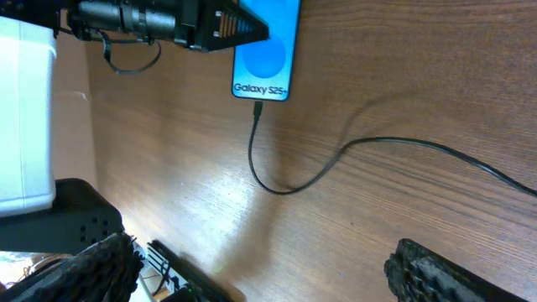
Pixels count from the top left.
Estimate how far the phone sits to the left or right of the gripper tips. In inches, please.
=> left 0.2 inches
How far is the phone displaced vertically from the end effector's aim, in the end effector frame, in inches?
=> up 1.3 inches
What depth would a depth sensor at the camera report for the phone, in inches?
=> ~13.9 inches
